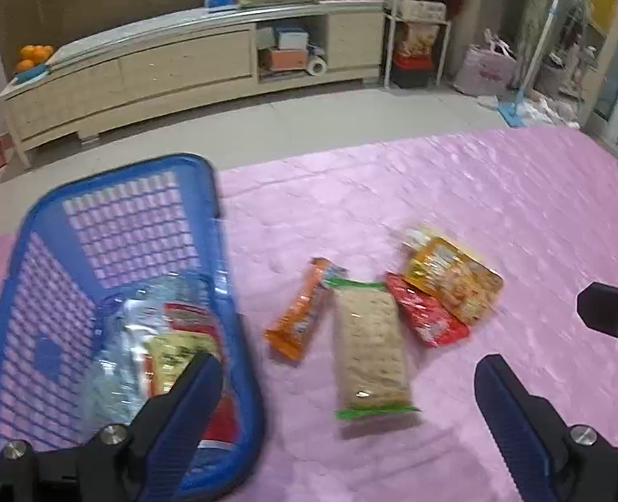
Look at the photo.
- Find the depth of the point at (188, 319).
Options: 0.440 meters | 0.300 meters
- 0.300 meters
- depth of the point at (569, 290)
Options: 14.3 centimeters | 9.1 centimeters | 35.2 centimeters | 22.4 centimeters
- 35.2 centimeters
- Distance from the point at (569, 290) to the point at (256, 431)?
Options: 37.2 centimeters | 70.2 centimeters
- 37.2 centimeters
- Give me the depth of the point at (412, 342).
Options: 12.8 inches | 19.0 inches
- 12.8 inches
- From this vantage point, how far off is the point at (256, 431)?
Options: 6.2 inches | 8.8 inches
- 6.2 inches
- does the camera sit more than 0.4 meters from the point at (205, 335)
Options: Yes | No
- No
